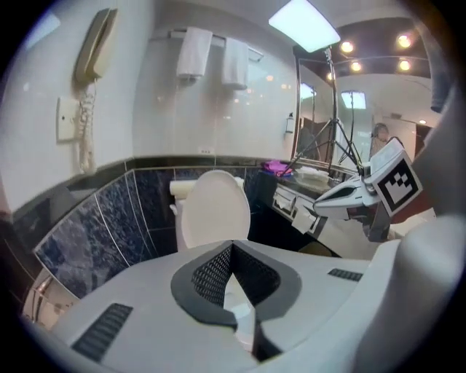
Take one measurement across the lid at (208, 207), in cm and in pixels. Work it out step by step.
Real span ≈ 31.9 cm
Opposite edges: (182, 212), (247, 202)
Apparent span = √((247 - 182)² + (212 - 202)²) = 66 px
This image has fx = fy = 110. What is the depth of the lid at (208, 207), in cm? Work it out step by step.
Distance from the camera = focal length × real span / apparent span = 110 × 31.9 / 66 = 53.2 cm
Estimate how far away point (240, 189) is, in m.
0.55
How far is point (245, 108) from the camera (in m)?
0.62
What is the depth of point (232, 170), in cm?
72.6
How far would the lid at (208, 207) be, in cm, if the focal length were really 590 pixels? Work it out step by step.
Distance from the camera = focal length × real span / apparent span = 590 × 31.9 / 66 = 285.2 cm
